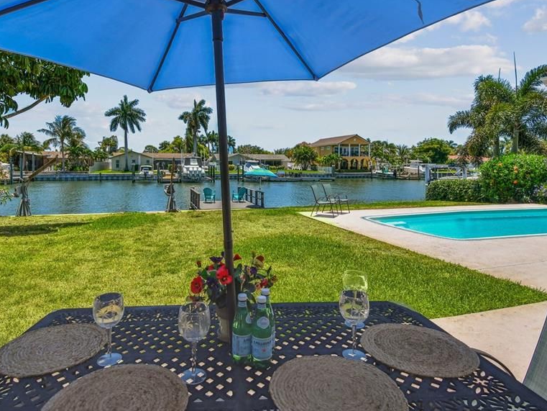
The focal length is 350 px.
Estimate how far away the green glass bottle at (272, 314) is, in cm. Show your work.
Edges: (262, 288), (274, 349)
Physical size ~ 21.4 cm
Size in pixels = sqrt((274 - 262)**2 + (349 - 288)**2) = 62 px
Distance from the camera = focal length * physical size / size in pixels = 350 * 21.4 / 62 = 120.8 cm
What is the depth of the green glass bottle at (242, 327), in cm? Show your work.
Edges: (241, 292), (241, 361)
Physical size ~ 23.8 cm
Size in pixels = 361 - 292 = 69 px
Distance from the camera = focal length * physical size / size in pixels = 350 * 23.8 / 69 = 120.7 cm
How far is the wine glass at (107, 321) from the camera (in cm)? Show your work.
Edges: (108, 292), (108, 366)
Physical size ~ 27.8 cm
Size in pixels = 366 - 292 = 74 px
Distance from the camera = focal length * physical size / size in pixels = 350 * 27.8 / 74 = 131.5 cm
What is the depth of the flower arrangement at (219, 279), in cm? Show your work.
Edges: (188, 299), (276, 274)
Physical size ~ 34.1 cm
Size in pixels = sqrt((276 - 188)**2 + (299 - 274)**2) = 91 px
Distance from the camera = focal length * physical size / size in pixels = 350 * 34.1 / 91 = 131.2 cm
